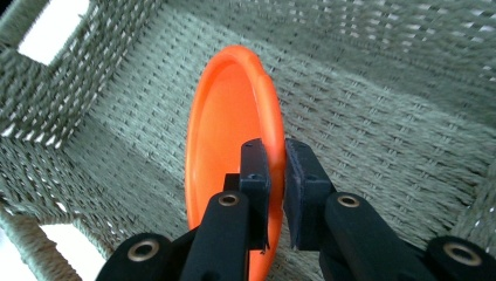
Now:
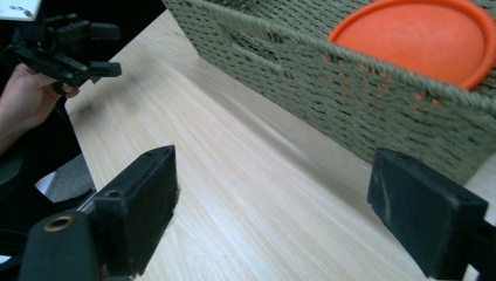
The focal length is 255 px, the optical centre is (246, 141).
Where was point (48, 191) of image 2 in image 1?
out of view
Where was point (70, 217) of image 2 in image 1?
on the gripper
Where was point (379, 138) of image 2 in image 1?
out of view
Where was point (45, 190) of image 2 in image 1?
out of view
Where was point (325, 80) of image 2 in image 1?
out of view
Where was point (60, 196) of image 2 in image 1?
out of view
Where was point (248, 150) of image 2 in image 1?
out of view
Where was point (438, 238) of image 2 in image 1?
on the gripper
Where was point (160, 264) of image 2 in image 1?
out of view
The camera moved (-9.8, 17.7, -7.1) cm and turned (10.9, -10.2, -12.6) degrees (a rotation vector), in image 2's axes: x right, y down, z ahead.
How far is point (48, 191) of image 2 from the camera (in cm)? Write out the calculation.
Match in image 1: out of view, so can't triangulate
Depth ≈ 155.2 cm
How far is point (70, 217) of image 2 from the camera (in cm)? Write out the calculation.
Match in image 1: it moves with the camera, so can't triangulate
Depth ≈ 6.2 cm
